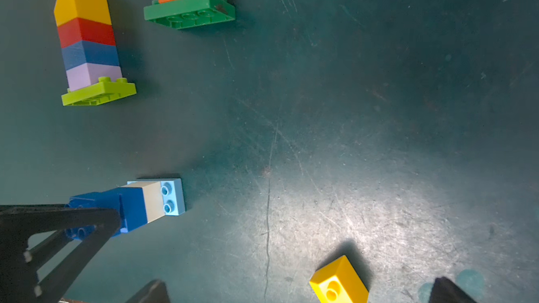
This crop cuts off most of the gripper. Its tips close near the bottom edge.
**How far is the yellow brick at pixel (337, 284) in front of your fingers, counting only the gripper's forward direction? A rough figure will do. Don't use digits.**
six centimetres

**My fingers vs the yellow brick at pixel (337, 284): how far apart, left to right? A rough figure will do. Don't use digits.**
three centimetres right

